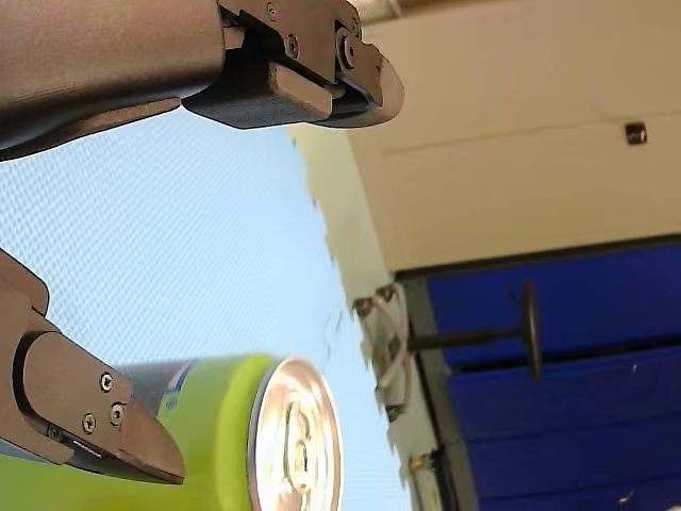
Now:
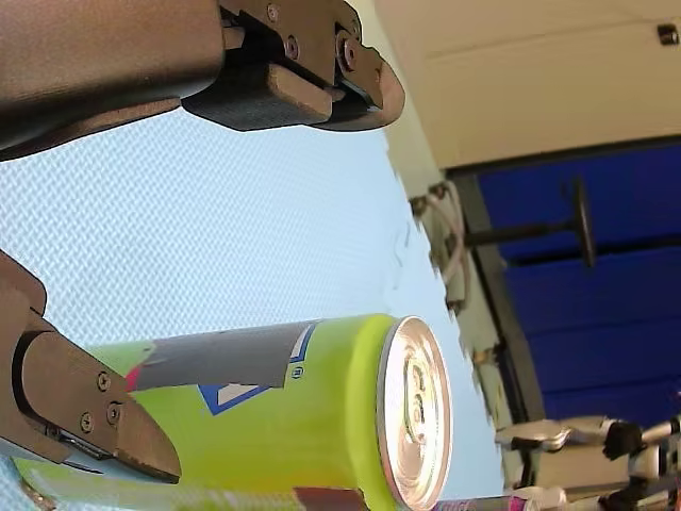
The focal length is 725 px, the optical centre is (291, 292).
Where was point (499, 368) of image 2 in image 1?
[435, 473]
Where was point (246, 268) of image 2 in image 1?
[162, 331]
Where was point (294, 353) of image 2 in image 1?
[171, 385]
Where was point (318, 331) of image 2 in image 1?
[198, 366]
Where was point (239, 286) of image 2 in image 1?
[154, 348]
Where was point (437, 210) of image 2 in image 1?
[383, 312]
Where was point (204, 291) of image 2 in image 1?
[116, 346]
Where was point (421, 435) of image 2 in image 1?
[303, 485]
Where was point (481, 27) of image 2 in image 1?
[443, 126]
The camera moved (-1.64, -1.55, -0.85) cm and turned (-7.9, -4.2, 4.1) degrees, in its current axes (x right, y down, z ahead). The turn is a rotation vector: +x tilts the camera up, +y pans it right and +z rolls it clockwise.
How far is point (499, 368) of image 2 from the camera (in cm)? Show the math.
Same point in image 1: (435, 473)
Lens distortion: too large to triangulate
Estimated depth ≈ 313.1 cm
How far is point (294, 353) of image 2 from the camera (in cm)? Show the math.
Same point in image 1: (171, 385)
Lens distortion: small
Without the rotation = (171, 385) rotated by (7.9, 4.2, -4.1) degrees = (229, 290)
Shift in x = 229 - 294 = -65 px
Pixels from centre = 229 - 291 = -62 px
Depth = (focal length × move right - pixels from centre × move ahead) / shift = (725 × (-1.64) - (-62) × (-0.85)) / (-65) = (-1189 - 52.7) / (-65) = -1241.7 / (-65) = 19.1 cm
